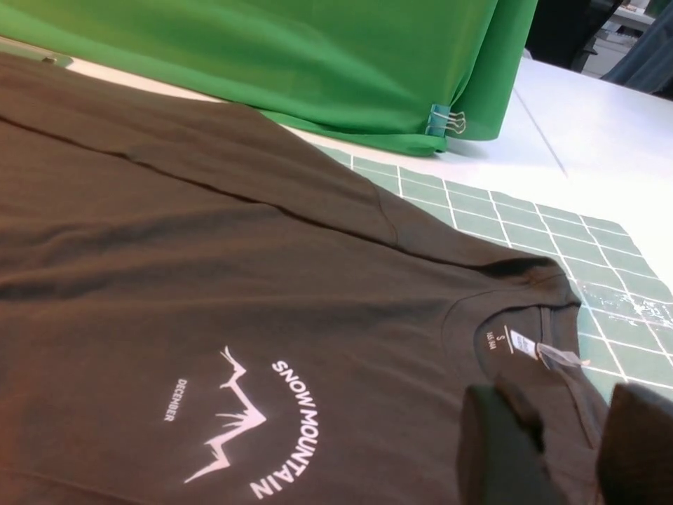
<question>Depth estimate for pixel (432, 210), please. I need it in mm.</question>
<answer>Around 591 mm.</answer>
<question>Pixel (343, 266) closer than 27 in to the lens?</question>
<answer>Yes</answer>
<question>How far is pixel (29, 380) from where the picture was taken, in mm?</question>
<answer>I'd say 308 mm.</answer>
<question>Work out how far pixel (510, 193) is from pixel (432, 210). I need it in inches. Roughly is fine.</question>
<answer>I get 5 in.</answer>
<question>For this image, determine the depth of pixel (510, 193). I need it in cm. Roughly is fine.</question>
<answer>Maybe 67 cm.</answer>
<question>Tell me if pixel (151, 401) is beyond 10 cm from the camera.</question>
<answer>Yes</answer>
